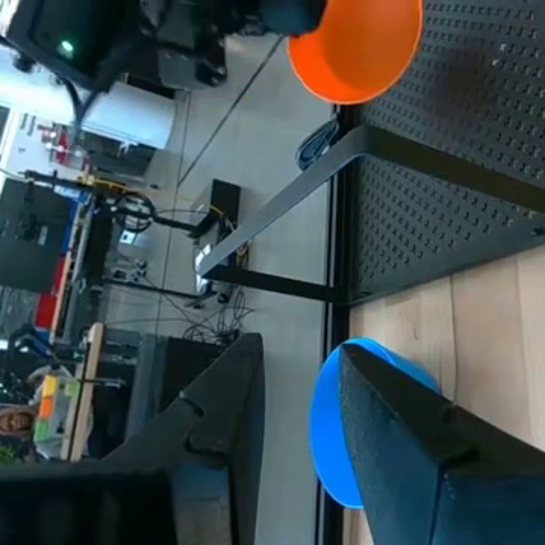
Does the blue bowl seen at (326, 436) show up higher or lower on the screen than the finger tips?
In the 2D image, the blue bowl seen at (326, 436) appears lower than the finger tips.
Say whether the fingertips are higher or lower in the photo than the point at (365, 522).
In the photo, the fingertips appear higher than the point at (365, 522).
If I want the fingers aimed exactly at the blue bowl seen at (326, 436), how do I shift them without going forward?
I'd say 4.5 centimeters right and 20.5 centimeters down.
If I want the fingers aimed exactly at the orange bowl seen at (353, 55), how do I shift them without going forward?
I'd say 7.3 centimeters right and 9.3 centimeters up.
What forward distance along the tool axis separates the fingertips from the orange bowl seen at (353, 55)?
The orange bowl seen at (353, 55) is 38.2 centimeters ahead.
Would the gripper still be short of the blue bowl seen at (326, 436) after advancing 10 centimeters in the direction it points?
Yes
